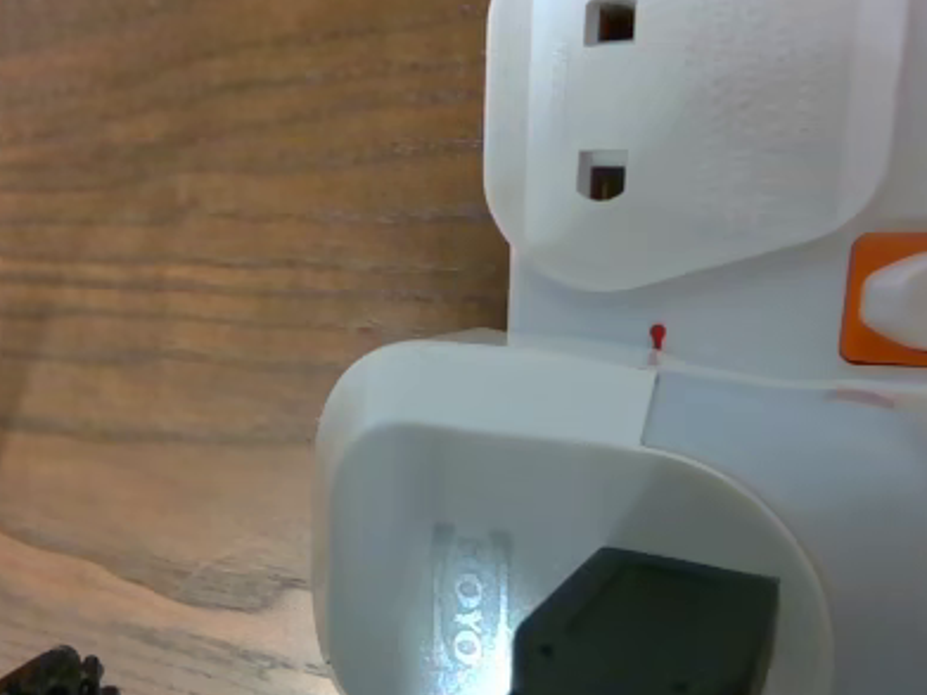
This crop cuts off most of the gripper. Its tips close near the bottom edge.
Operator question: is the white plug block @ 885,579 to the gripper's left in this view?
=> no
